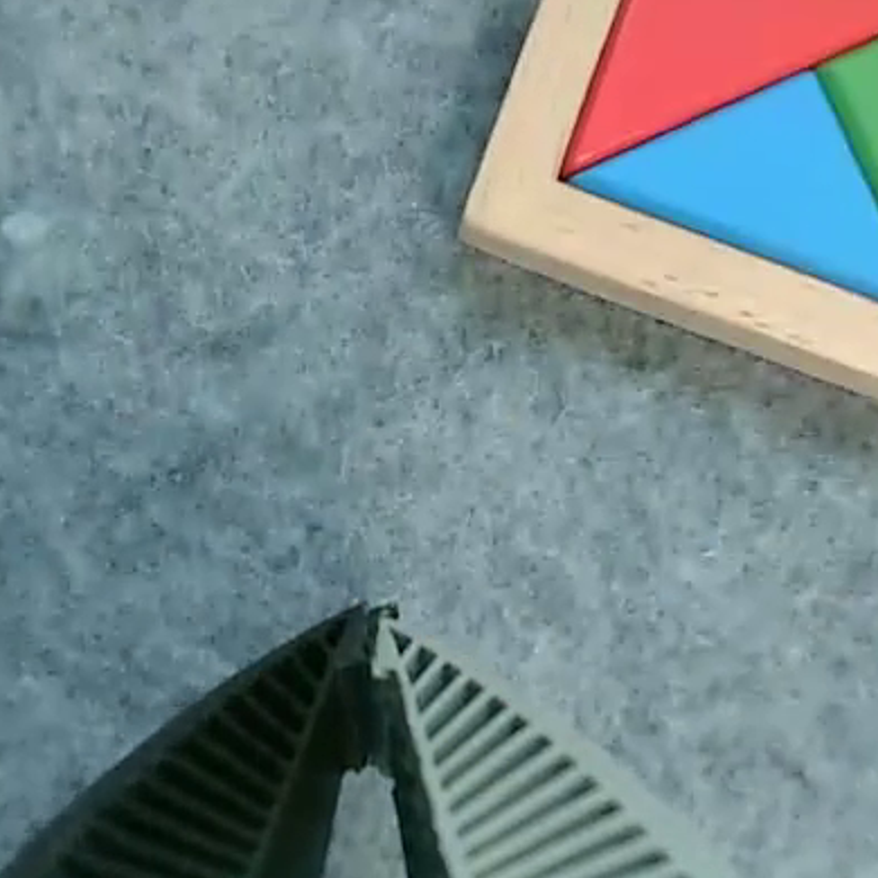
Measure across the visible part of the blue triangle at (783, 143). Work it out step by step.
Physical span ≈ 2.4 cm
Opposite edges: (745, 248), (810, 73)
Span in the image = √((810 - 745)² + (248 - 73)²) = 187 px
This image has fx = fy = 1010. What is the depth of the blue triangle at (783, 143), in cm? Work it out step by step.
Distance from the camera = focal length · physical span / span in the image = 1010 · 2.4 / 187 = 13.0 cm
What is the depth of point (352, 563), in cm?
13.2
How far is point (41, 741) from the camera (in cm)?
12.9
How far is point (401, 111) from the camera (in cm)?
13.5
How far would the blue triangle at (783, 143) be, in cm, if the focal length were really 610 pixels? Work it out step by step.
Distance from the camera = focal length · physical span / span in the image = 610 · 2.4 / 187 = 7.8 cm
